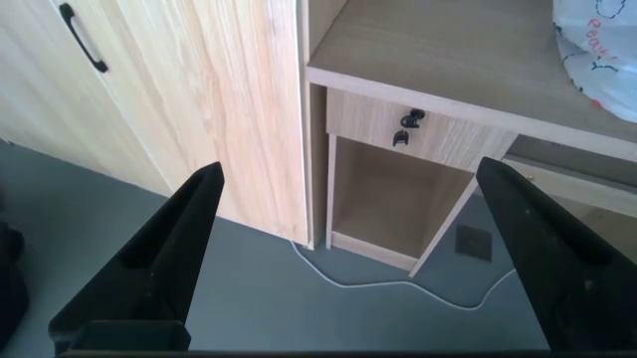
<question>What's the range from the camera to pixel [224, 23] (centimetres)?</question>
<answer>44.1</answer>
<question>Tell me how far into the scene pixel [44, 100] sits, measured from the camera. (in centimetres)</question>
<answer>75.5</answer>
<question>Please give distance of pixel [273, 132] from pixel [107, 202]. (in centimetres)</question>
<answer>77.4</answer>
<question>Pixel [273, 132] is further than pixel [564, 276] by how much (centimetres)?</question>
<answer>50.2</answer>
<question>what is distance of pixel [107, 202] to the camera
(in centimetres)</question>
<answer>104.5</answer>
